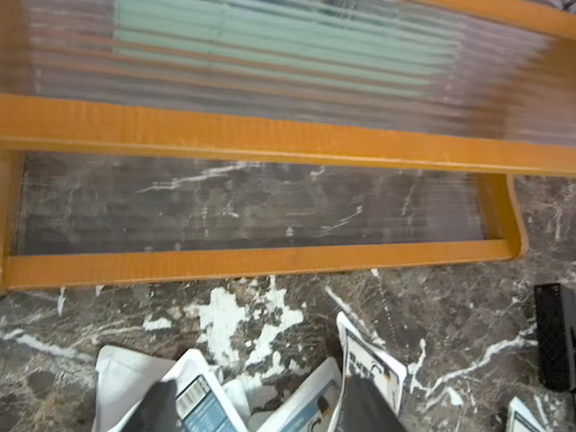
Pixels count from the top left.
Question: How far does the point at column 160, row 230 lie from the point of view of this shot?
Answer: Approximately 32.2 cm.

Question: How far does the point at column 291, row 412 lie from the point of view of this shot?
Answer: Approximately 32.3 cm.

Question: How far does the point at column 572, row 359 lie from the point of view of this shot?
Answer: Approximately 45.5 cm.

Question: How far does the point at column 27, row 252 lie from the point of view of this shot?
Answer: Approximately 27.8 cm.

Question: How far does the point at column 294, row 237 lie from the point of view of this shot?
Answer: Approximately 37.2 cm.

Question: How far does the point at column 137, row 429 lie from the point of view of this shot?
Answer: Approximately 7.9 cm.

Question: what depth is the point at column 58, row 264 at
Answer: Approximately 26.7 cm.

